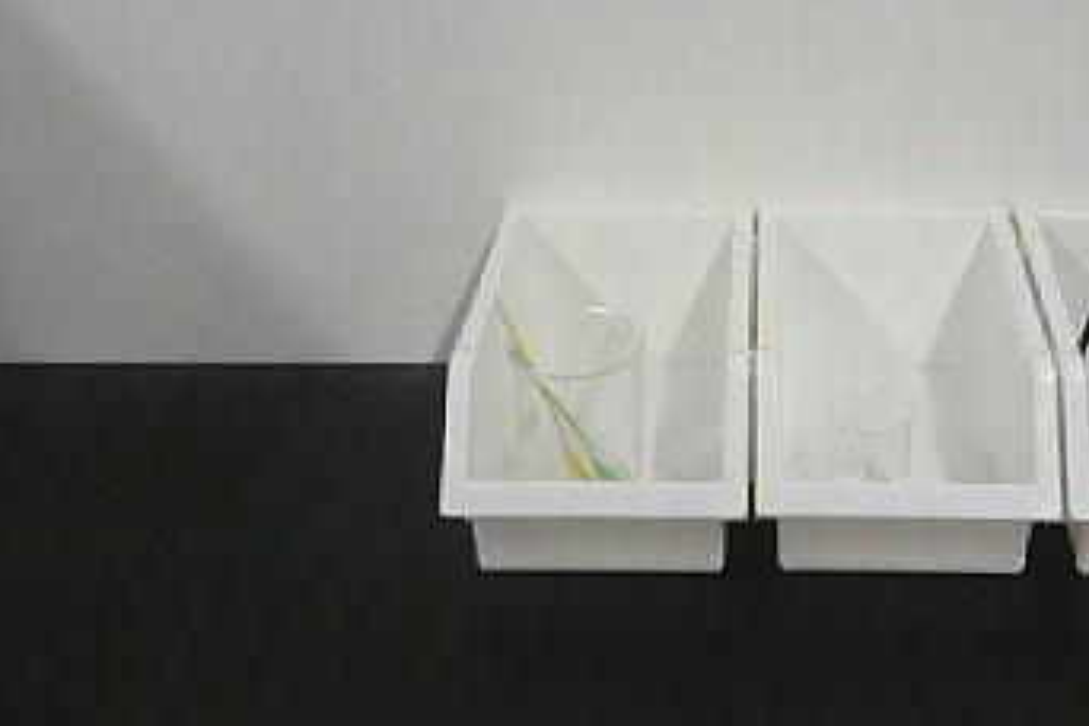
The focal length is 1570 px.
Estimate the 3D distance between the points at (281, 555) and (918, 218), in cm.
42.0
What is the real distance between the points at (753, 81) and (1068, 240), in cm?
21.8
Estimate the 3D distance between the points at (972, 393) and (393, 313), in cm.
37.3
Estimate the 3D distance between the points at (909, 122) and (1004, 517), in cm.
26.2
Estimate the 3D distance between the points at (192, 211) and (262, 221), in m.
0.045
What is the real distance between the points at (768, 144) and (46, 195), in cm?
45.7
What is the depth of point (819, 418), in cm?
95.7
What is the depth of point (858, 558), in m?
0.827
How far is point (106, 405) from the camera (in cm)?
99.4
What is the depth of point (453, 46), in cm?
93.7
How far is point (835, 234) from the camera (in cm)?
97.1
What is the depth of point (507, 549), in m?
0.827
